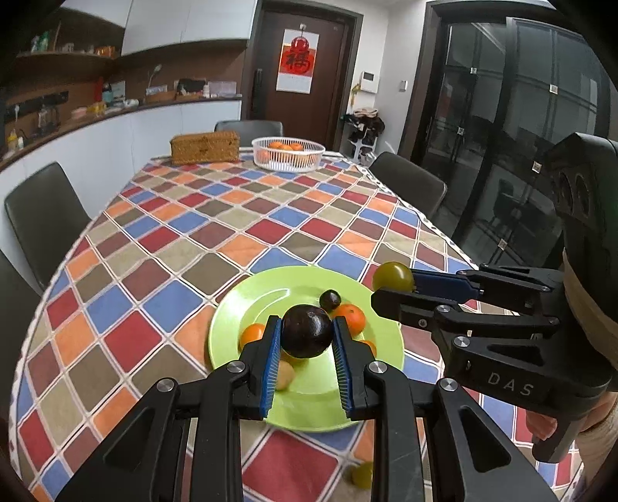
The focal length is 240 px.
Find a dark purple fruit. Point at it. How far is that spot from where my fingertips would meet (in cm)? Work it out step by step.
Where the fingertips would meet: pixel (306, 324), depth ≈ 13.1 cm
Dark purple fruit: pixel (308, 330), depth ≈ 11.0 cm
Ahead = object depth − fingertip depth = 11.0 − 13.1 = -2.1 cm
Right of the fingertips ≈ 0.1 cm
Down from the fingertips ≈ -0.3 cm
Distance = √(ahead² + right² + down²) = √((-2.1)² + 0.1² + (-0.3)²) = 2.1 cm
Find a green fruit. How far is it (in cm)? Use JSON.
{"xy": [396, 276], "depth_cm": 13.8}
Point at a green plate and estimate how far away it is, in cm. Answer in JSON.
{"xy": [309, 405], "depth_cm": 19.3}
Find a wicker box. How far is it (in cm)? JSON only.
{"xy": [207, 147], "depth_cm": 70.8}
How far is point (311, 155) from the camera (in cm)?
72.9
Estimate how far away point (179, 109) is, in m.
1.292
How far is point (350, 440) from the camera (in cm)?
17.8
